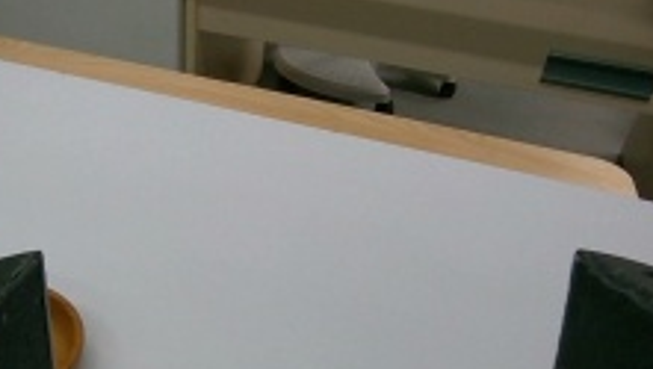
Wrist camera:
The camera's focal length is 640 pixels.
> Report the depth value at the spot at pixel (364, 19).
From the viewpoint of this photo, the spot at pixel (364, 19) is 1417 millimeters away.
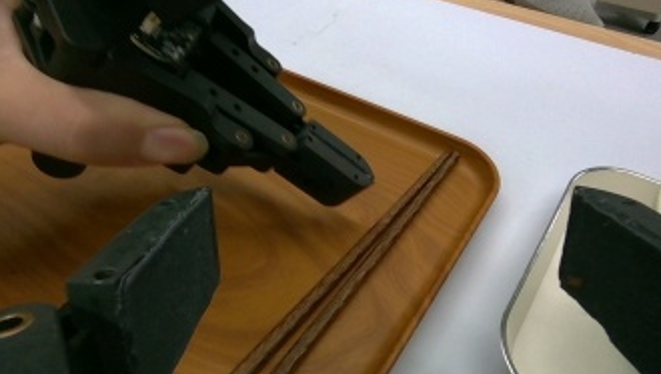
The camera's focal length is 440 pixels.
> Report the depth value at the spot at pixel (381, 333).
From the viewpoint of this photo, the spot at pixel (381, 333) is 177 millimeters away.
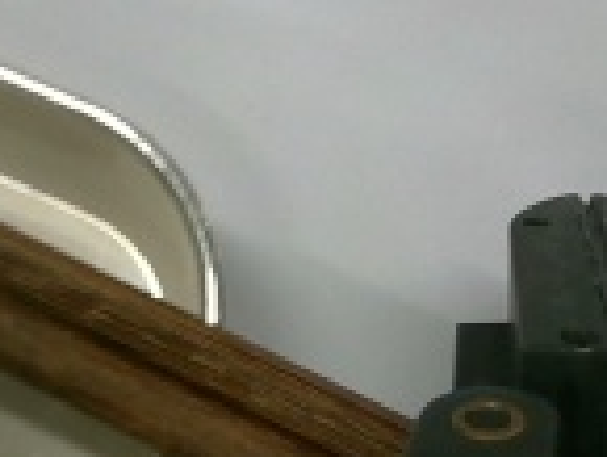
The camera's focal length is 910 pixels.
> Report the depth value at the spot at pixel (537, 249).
From the viewpoint of this photo, the spot at pixel (537, 249) is 92 millimeters away.
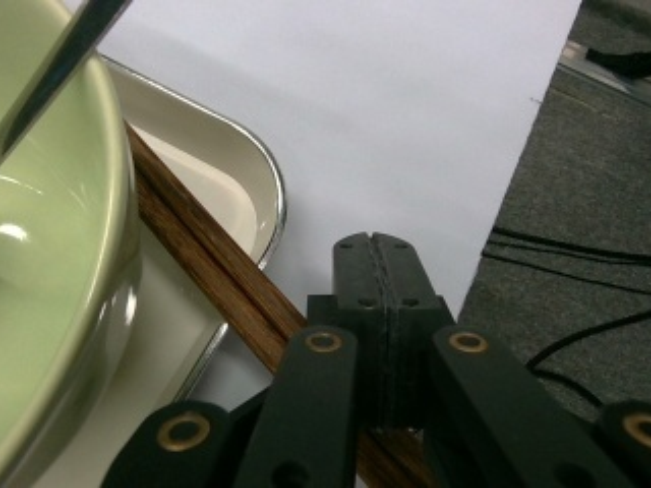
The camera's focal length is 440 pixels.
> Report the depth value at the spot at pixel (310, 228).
From the viewpoint of this photo, the spot at pixel (310, 228) is 134 millimeters away.
